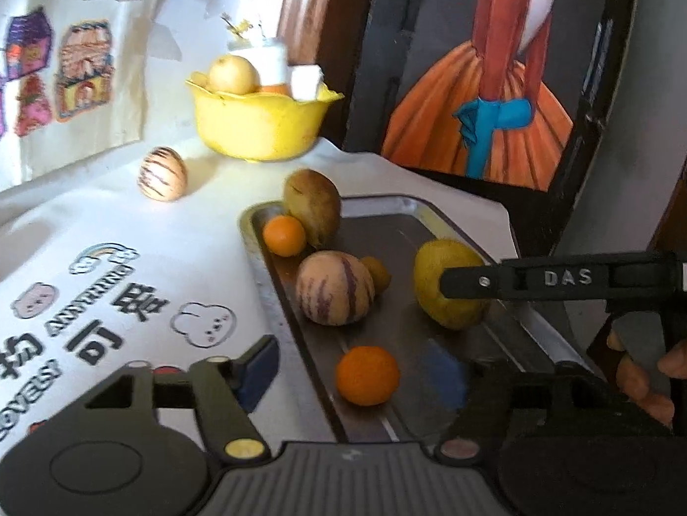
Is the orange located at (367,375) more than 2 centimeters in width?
Yes.
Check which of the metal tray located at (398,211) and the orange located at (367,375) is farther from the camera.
I think the metal tray.
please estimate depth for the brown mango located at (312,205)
About 30.1 centimeters from the camera.
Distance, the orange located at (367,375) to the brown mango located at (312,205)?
roughly 16.4 centimeters
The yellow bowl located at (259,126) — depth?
The camera is 40.8 centimeters from the yellow bowl located at (259,126).
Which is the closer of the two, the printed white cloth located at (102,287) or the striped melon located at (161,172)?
The printed white cloth, by the look of it.
